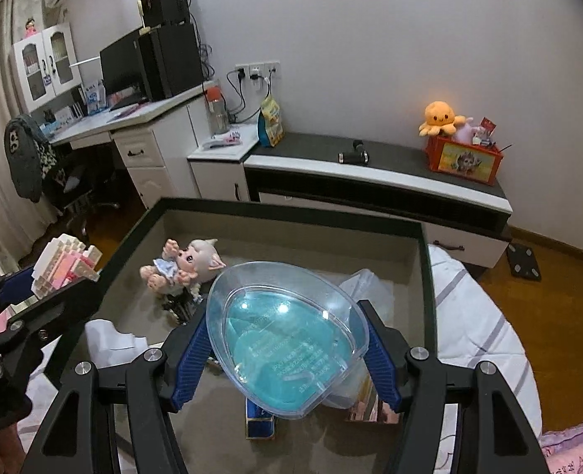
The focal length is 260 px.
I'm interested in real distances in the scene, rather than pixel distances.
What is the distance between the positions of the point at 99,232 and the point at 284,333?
6.324 feet

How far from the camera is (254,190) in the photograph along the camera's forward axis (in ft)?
3.788

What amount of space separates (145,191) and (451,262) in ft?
4.300

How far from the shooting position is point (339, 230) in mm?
231

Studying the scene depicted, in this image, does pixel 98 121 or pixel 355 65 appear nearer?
pixel 355 65

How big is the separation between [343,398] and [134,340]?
0.162 meters

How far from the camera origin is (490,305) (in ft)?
0.632

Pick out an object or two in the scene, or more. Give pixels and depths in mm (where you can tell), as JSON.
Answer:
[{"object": "turquoise insert", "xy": [284, 333], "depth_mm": 94}, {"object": "orange plush octopus", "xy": [440, 117], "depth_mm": 816}, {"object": "tray", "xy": [289, 209], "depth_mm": 233}, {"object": "light blue dress", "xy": [165, 266], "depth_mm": 211}, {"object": "low dark cabinet", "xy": [372, 162], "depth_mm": 995}, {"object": "clear plastic bag", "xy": [367, 288]}]

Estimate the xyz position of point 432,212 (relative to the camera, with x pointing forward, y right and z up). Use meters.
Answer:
(0.906, 0.560, 0.097)

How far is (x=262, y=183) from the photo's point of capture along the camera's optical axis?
3.651 feet

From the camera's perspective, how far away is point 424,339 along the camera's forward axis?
14.6 cm

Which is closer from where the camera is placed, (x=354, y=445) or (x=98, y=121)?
(x=354, y=445)

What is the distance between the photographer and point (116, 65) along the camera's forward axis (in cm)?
102.5

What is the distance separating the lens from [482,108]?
0.823 metres

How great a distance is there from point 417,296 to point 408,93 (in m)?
1.113

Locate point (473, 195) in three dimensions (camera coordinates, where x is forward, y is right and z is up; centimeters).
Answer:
(81.4, 71.5, 16.3)

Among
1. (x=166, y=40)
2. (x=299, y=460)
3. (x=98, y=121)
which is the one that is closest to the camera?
(x=299, y=460)

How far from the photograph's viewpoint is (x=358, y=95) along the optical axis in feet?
3.378
